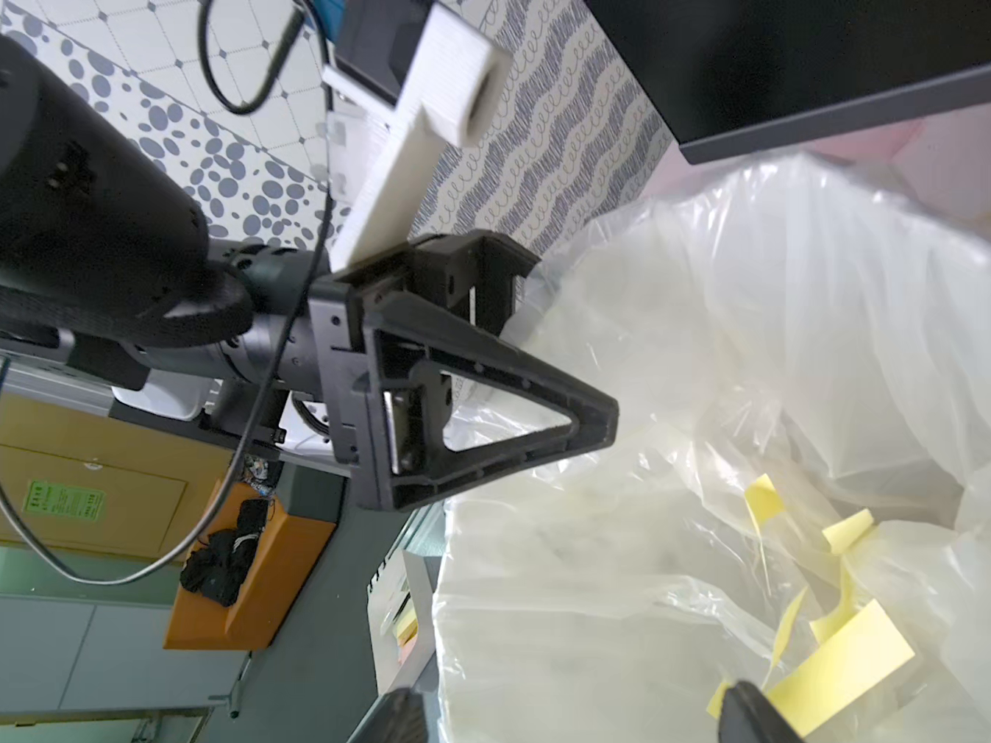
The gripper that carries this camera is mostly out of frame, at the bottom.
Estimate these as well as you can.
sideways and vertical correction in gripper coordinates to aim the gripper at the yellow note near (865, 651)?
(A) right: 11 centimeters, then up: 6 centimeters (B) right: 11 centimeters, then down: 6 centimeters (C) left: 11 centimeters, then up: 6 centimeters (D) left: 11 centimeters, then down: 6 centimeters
B
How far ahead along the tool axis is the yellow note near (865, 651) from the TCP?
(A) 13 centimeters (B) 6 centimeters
B
